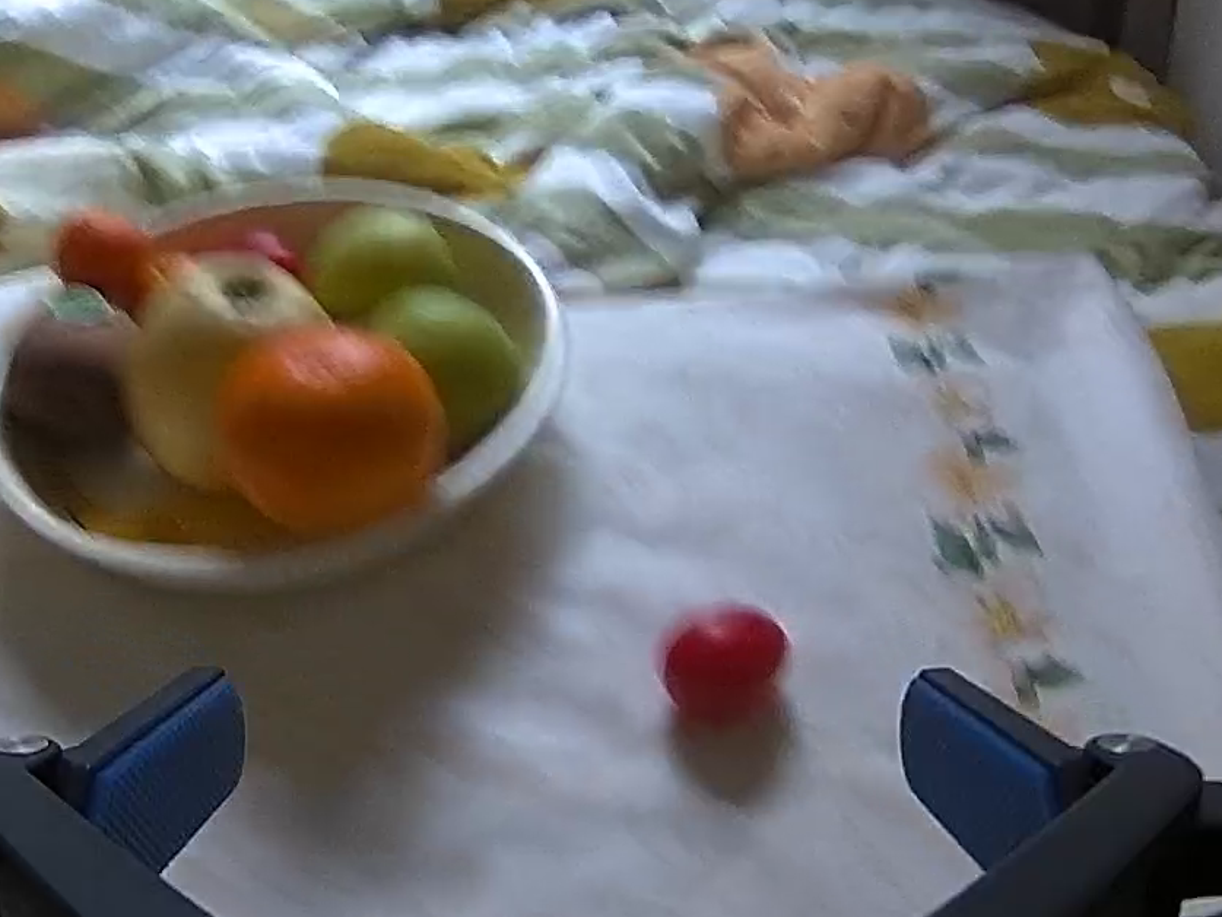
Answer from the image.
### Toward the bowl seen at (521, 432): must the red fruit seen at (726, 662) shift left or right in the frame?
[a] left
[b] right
a

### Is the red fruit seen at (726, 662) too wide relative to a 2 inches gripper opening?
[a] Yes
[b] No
b

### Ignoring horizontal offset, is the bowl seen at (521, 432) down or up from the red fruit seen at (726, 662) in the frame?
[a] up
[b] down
a

